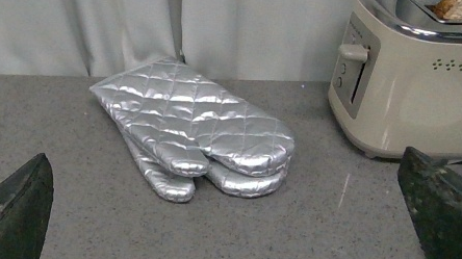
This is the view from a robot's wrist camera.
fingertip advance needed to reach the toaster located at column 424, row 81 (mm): 311
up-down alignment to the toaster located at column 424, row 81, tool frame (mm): down: 152
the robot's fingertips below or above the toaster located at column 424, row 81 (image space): below
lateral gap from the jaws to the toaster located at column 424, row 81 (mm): right: 253
